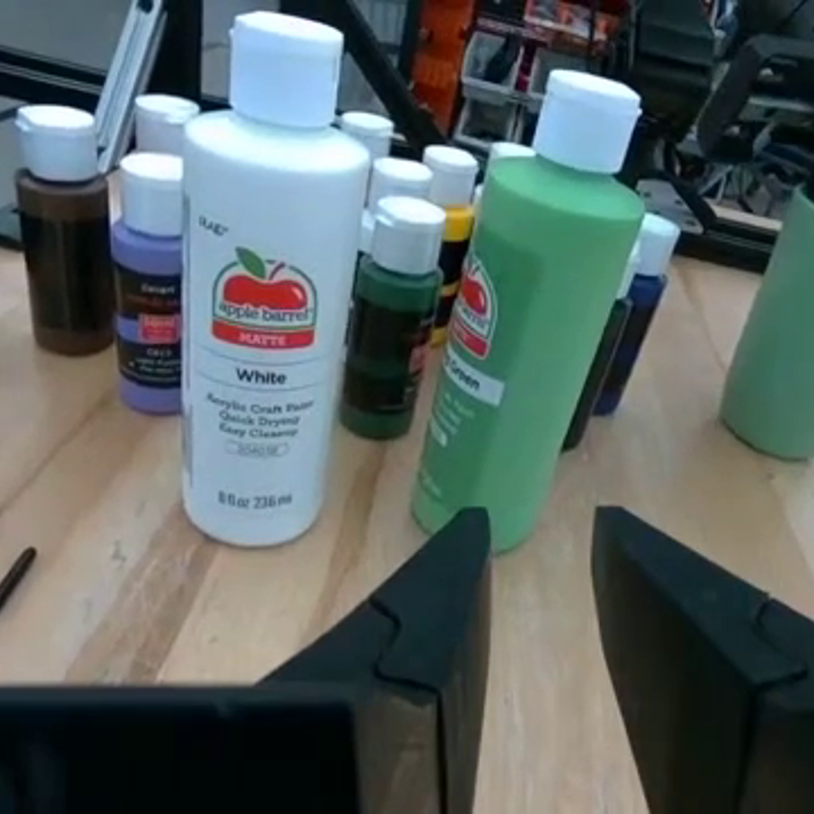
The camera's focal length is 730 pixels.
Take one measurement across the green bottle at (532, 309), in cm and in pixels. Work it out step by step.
Actual span ≈ 4.6 cm
Endpoints: (461, 286), (601, 333)
Span in the image = sqrt((601 - 461)^2 + (333 - 286)^2) = 148 px
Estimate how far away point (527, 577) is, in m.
0.271
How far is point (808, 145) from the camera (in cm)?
34.6
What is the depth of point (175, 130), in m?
0.316
